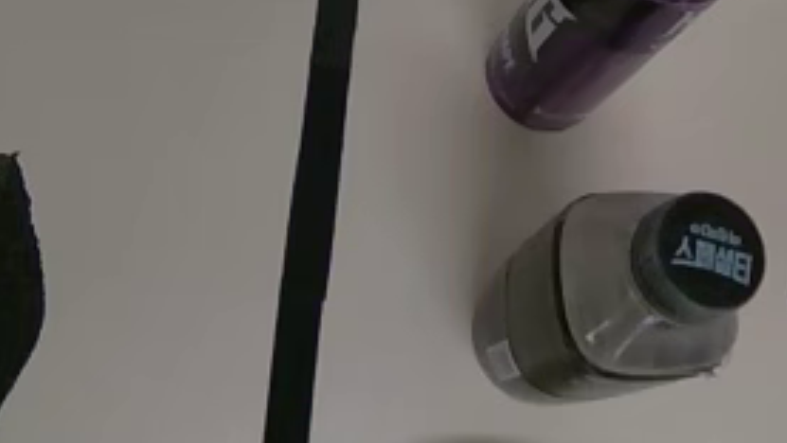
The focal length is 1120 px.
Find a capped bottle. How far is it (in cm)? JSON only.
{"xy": [615, 299], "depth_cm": 36.5}
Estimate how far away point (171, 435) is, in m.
0.437
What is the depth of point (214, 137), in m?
0.483
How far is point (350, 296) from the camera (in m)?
0.476
